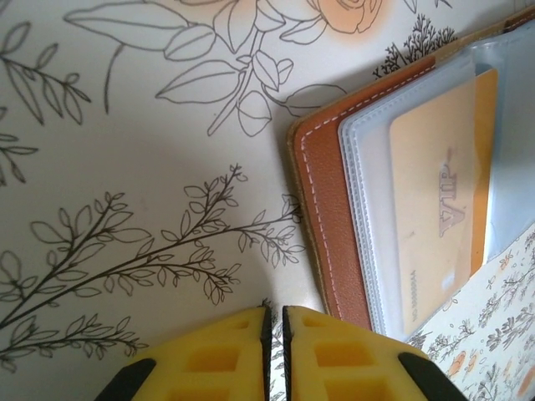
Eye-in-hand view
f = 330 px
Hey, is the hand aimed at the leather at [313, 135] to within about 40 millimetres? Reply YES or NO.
NO
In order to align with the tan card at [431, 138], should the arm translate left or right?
right
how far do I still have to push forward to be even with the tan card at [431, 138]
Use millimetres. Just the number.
28
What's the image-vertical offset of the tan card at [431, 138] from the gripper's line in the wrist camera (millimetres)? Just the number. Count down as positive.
-46
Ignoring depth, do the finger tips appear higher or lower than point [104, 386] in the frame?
higher
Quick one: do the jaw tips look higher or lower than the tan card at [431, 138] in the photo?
lower
